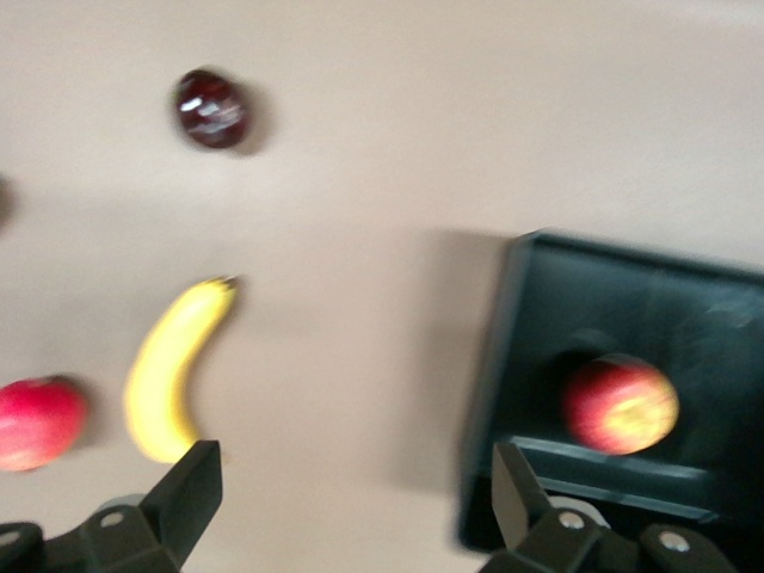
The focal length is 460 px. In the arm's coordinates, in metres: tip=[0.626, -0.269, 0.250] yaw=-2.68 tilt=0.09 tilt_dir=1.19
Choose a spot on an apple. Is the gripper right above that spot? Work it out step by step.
Apple: at (43, 411)
Spot straight below the gripper: (393, 319)
Offset right in the image ~ -0.306 m
Offset up in the image ~ -0.070 m
Image right, in the arm's axes = (cos(yaw), sin(yaw)) = (cos(-2.68), sin(-2.68)) = (-0.895, -0.445)
Image up, in the arm's axes = (-sin(yaw), cos(yaw)) = (0.445, -0.895)
Move = offset right * image right + offset up * image up = -0.306 * (-0.895, -0.445) + (-0.070) * (0.445, -0.895) = (0.243, 0.199) m
Goal = tip + move = (0.626, -0.269) + (0.243, 0.199) = (0.869, -0.070) m
Length of the move = sqrt(0.243**2 + 0.199**2) = 0.314 m
Lined up (within 0.02 m)? 0.314 >= 0.02, so no
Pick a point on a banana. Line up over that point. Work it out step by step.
Banana: at (160, 426)
Spot straight below the gripper: (393, 319)
Offset right in the image ~ -0.210 m
Offset up in the image ~ -0.091 m
Image right, in the arm's axes = (cos(yaw), sin(yaw)) = (cos(-2.68), sin(-2.68)) = (-0.895, -0.445)
Image up, in the arm's axes = (-sin(yaw), cos(yaw)) = (0.445, -0.895)
Move = offset right * image right + offset up * image up = -0.210 * (-0.895, -0.445) + (-0.091) * (0.445, -0.895) = (0.147, 0.175) m
Goal = tip + move = (0.626, -0.269) + (0.147, 0.175) = (0.773, -0.094) m
Length of the move = sqrt(0.147**2 + 0.175**2) = 0.229 m
Lined up to begin with (within 0.02 m)? 0.229 >= 0.02, so no
